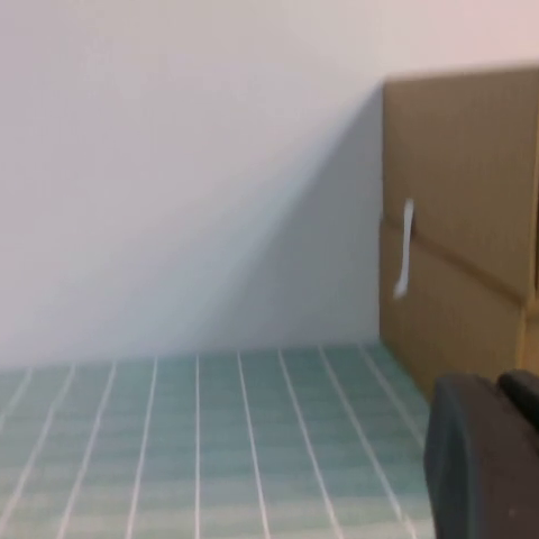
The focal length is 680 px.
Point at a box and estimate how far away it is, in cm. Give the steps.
Pixel: (489, 148)
Edge pixels: (486, 72), (486, 274)
Apparent size = 274 - 72 = 202 px
Real size ~ 14.1 cm
Depth = focal length * real size / apparent size = 680 * 14.1 / 202 = 47.5 cm
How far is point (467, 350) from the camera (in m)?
0.535
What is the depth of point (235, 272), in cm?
75.5
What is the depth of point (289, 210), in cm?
73.6
